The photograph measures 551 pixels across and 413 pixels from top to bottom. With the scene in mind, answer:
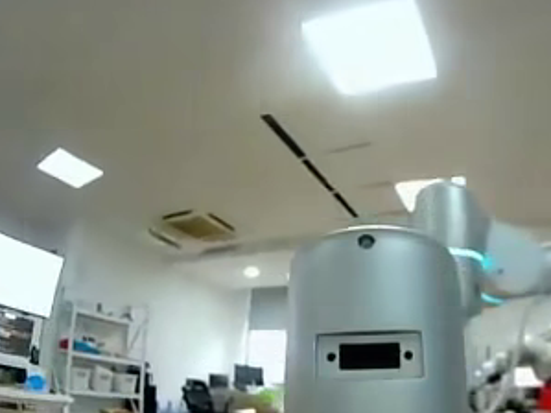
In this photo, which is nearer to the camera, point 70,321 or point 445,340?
point 445,340

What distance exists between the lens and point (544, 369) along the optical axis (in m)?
1.221

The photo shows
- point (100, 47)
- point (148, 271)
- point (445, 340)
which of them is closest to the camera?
point (445, 340)

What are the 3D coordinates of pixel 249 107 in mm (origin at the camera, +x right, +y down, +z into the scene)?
(-204, -686, 2679)

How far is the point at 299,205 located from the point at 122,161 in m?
1.791

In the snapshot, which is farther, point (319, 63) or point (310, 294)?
point (319, 63)

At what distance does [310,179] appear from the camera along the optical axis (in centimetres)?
342.9

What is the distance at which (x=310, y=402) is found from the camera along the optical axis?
8.0 cm

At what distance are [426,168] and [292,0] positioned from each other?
1.807 m

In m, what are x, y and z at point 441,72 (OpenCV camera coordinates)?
(0.914, -0.836, 2.088)

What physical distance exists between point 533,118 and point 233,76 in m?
1.987

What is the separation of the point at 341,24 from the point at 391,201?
2110 mm

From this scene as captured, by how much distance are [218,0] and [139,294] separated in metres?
4.157

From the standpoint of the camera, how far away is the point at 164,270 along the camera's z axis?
551.2cm

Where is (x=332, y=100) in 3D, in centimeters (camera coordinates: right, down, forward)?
(34.0, -70.2, 250.0)

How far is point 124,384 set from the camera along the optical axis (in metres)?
4.276

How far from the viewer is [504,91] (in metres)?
2.068

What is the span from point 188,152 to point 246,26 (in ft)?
4.554

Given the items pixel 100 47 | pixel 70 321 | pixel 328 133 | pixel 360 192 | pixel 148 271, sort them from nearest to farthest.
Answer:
1. pixel 100 47
2. pixel 328 133
3. pixel 360 192
4. pixel 70 321
5. pixel 148 271

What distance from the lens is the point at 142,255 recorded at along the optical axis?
17.316 feet

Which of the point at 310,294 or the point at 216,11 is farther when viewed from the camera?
the point at 216,11

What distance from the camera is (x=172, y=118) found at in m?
2.850

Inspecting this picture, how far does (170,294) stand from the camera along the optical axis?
547.8 centimetres
